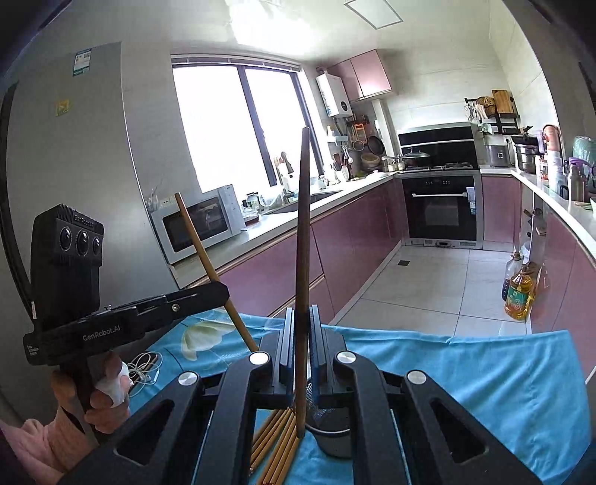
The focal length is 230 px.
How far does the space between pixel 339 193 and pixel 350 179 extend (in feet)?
2.622

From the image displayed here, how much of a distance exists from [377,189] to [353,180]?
43.6 centimetres

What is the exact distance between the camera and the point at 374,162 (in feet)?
8.091

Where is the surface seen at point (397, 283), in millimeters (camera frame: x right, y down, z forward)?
(812, 210, 1767)

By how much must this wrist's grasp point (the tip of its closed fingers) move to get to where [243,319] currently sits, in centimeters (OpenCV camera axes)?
(-13.9, 11.4, 41.5)

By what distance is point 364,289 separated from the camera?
5.791ft

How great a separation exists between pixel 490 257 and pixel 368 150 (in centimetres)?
182.7

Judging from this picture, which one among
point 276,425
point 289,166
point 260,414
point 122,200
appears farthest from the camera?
point 289,166

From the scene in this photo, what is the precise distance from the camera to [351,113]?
2223 millimetres

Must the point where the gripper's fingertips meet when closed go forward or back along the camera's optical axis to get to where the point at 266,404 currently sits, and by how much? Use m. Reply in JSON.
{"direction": "back", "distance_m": 0.064}

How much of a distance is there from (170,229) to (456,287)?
73.97 inches

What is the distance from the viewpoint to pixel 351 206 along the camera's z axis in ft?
5.006

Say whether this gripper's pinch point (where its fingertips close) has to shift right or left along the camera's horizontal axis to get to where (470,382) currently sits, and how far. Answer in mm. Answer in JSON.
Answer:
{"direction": "right", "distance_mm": 242}

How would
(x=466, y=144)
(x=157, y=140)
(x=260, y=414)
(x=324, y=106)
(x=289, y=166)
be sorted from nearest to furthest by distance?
(x=260, y=414)
(x=157, y=140)
(x=289, y=166)
(x=466, y=144)
(x=324, y=106)

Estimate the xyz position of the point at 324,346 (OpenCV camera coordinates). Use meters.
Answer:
(0.010, 0.035, 0.086)

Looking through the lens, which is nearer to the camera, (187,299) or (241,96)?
(187,299)

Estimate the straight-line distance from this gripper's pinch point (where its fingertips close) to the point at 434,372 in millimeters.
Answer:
278

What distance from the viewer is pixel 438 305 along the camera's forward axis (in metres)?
1.360

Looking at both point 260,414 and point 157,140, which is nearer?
point 260,414

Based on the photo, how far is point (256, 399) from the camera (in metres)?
0.064

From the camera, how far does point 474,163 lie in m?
1.692

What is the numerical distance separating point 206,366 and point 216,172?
4.681 ft

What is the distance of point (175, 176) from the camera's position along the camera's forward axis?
1.166 metres

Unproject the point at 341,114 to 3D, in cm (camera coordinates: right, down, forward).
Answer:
(47.3, -159.2, 215.2)

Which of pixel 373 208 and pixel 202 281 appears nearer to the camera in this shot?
pixel 202 281

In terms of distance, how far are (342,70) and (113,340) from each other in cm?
305.1

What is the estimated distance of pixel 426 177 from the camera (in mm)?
1850
